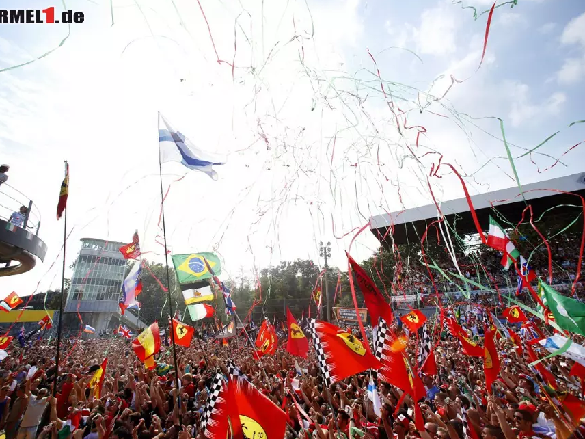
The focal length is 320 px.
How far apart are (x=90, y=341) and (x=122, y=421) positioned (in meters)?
28.6

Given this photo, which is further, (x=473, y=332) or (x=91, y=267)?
(x=91, y=267)

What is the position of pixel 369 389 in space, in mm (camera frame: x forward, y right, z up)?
(5278, 1296, -2859)

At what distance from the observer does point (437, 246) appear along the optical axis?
32.3 meters

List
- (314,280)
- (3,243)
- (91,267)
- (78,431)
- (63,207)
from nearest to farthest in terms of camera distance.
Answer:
1. (78,431)
2. (63,207)
3. (3,243)
4. (314,280)
5. (91,267)

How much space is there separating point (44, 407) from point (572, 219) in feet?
114

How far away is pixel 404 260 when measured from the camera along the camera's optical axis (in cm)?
3213

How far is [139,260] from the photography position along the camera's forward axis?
12.9 meters

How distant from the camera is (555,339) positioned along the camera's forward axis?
16.1ft

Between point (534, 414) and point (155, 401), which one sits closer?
point (534, 414)

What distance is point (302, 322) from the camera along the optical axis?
2226 cm

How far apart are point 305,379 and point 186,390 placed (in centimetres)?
270

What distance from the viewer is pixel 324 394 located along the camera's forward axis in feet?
21.0

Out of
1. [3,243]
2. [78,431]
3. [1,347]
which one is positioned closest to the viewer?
[78,431]

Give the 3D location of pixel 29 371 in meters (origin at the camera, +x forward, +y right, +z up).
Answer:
(10.75, -8.91, -5.16)

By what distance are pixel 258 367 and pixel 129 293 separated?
648 cm

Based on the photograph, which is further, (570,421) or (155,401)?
(155,401)

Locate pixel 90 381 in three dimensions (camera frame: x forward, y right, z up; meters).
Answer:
(8.53, -5.43, -4.36)

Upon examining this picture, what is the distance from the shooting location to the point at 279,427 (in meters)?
3.73

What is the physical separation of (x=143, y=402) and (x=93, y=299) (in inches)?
1935

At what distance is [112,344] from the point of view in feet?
74.6

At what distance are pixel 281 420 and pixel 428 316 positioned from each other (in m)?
17.8

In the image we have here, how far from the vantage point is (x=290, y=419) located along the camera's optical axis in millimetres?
5348
